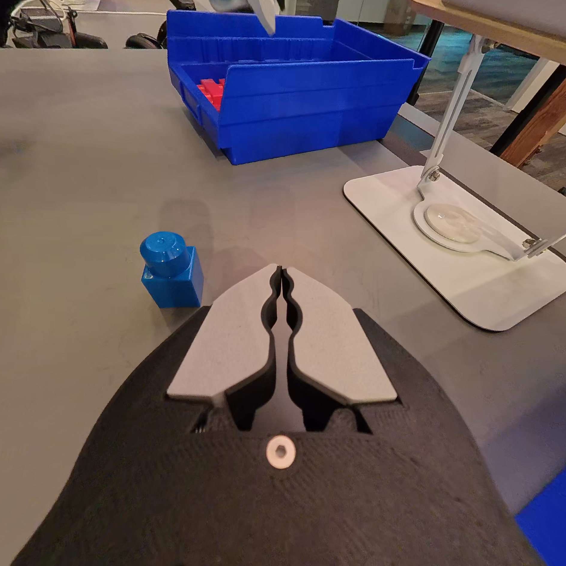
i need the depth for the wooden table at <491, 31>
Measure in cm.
That's 16.8 centimeters.
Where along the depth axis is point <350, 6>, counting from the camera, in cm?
About 411.3 centimeters.
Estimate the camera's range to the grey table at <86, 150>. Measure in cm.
29.3 centimeters.
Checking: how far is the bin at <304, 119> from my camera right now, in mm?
The depth is 300 millimeters.
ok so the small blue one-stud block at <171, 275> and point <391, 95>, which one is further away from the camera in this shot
Point <391, 95> is further.
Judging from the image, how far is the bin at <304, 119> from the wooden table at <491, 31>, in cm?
About 17.9 centimeters apart.
